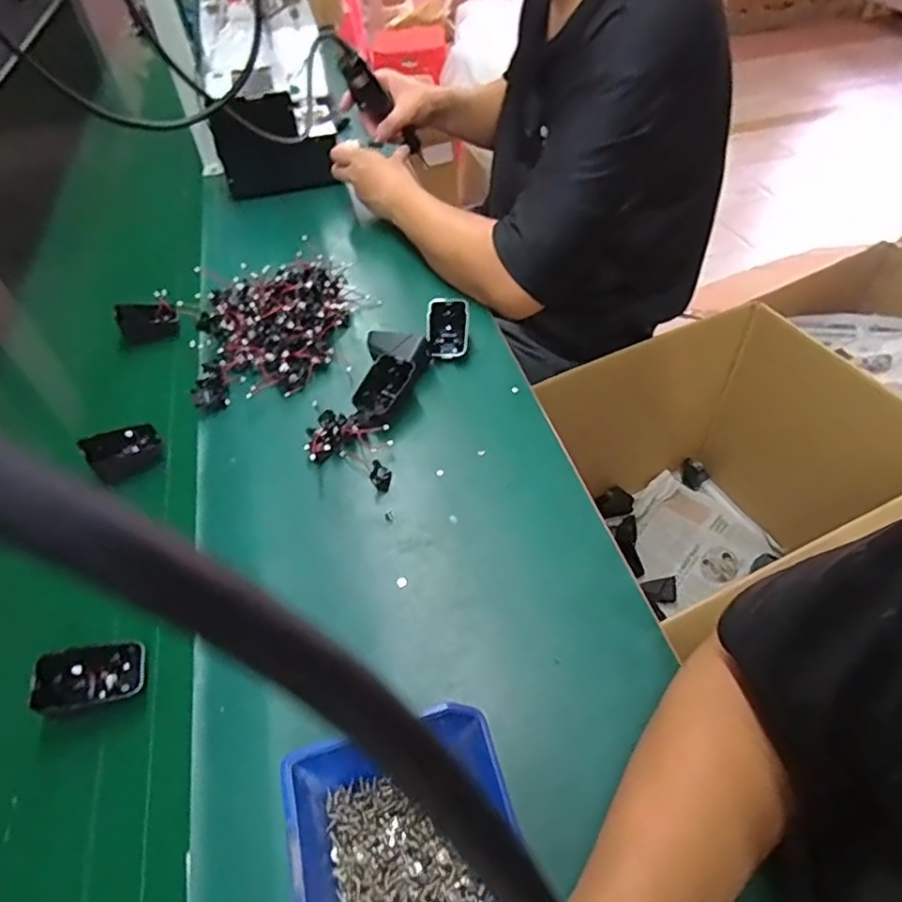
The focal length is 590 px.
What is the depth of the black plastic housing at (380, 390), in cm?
60.9
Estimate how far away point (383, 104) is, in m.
0.86
